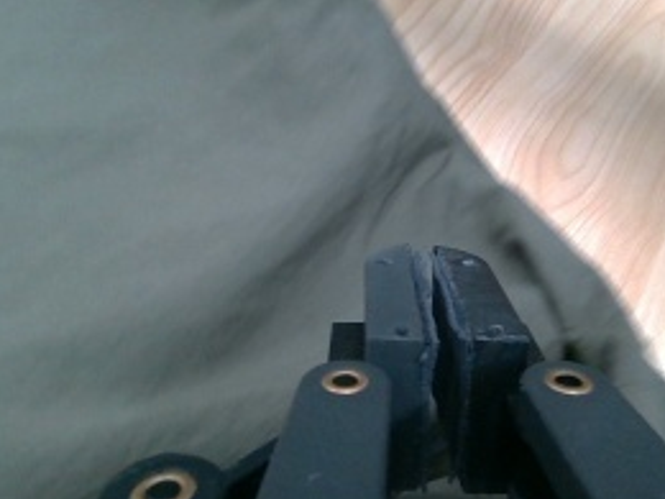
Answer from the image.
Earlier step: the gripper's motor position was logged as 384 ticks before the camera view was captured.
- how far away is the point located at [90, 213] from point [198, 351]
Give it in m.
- ~0.056 meters
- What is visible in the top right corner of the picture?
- A light wood-grain surface
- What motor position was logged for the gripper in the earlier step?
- The logged motor position was 384 ticks.
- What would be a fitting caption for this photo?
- A dark robotic gripper hovers over grey-green fabric on a wood-grain surface.
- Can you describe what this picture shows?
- The closed black jaws of a gripper point toward a wrinkled grey-green cloth that covers most of a light wood-grain surface.
